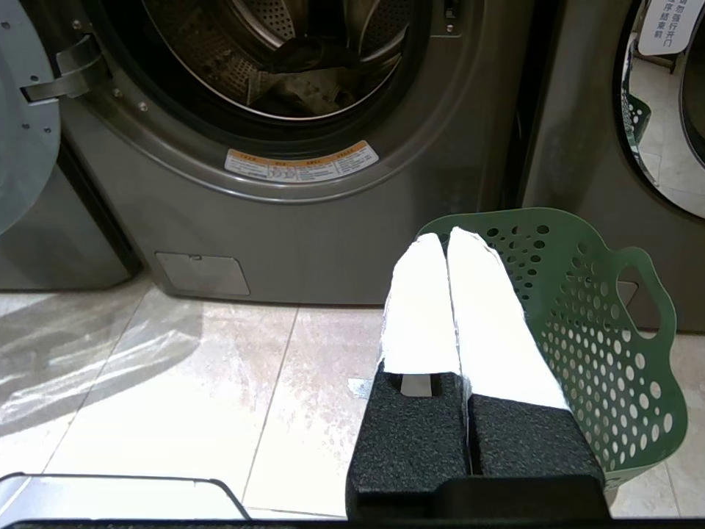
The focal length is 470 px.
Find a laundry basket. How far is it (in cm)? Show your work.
Position in the image: (607, 362)
Endpoints: (510, 210), (680, 443)
Size in pixels = √((680 - 510)² + (443 - 210)²) = 288 px
True size ≈ 38.0 cm
Depth = focal length · true size / size in pixels = 470 · 38.0 / 288 = 62.0 cm
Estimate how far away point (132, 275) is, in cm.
101.5
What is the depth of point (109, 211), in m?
0.911
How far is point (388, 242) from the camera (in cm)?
84.5
